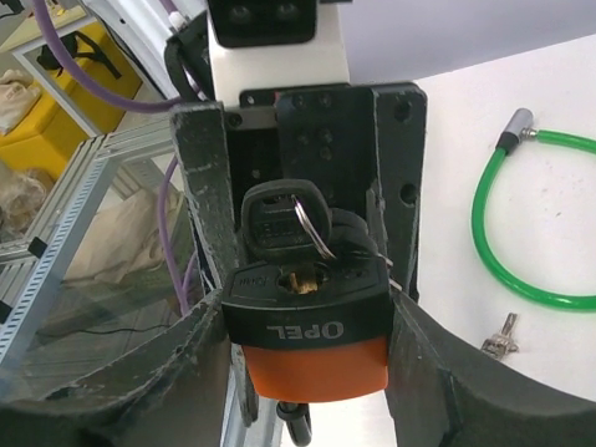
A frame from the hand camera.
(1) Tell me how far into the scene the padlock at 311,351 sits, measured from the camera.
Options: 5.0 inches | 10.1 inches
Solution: 5.0 inches
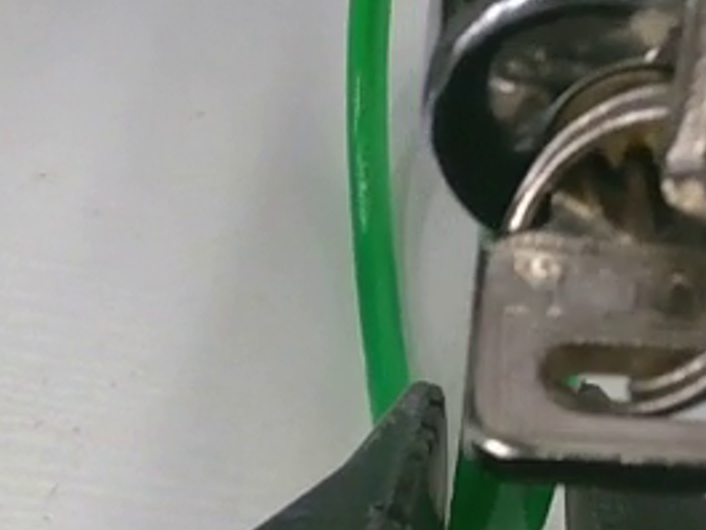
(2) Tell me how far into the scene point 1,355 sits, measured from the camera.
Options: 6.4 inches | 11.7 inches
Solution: 11.7 inches
